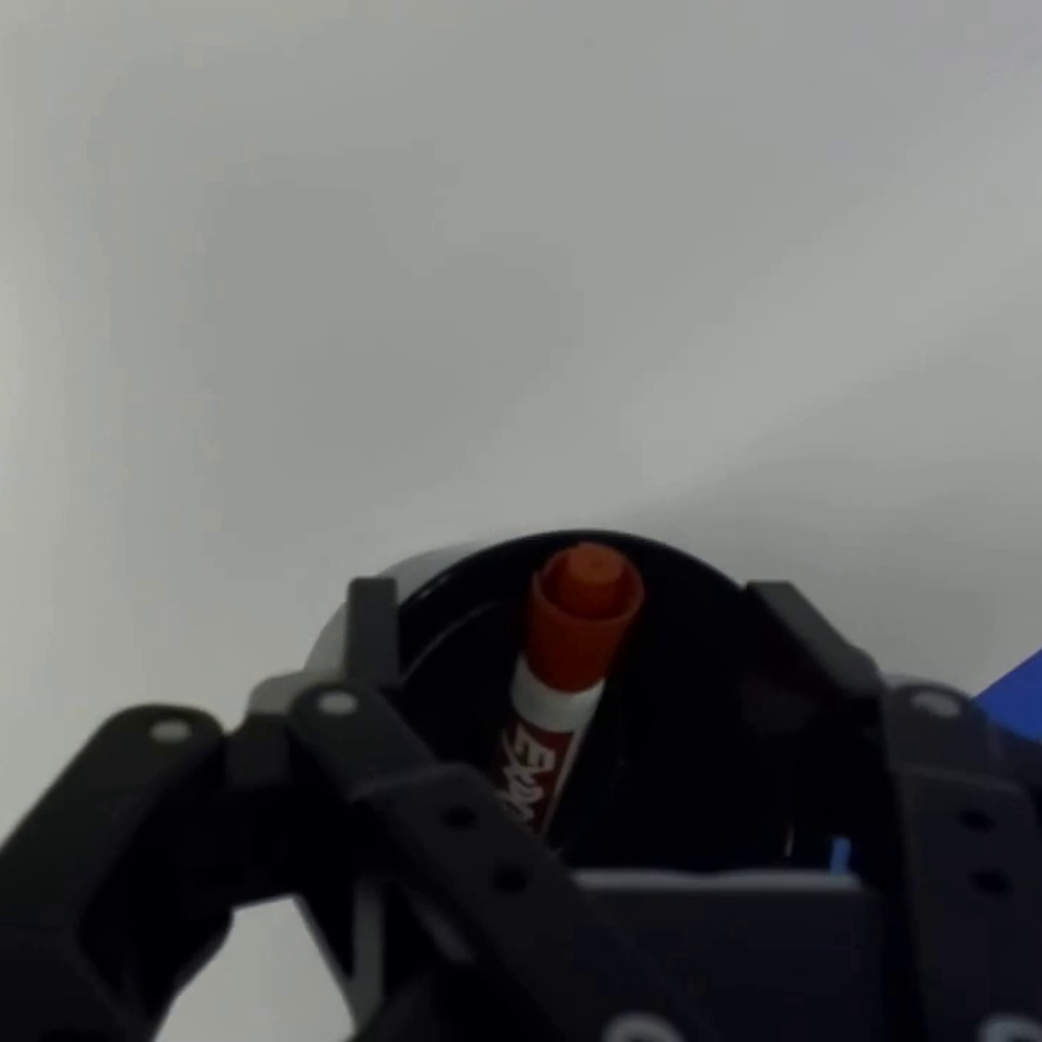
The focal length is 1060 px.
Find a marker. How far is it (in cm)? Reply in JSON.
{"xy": [586, 583], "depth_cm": 17.7}
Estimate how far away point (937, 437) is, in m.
0.308
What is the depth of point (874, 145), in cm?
30.4
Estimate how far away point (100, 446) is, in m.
0.275
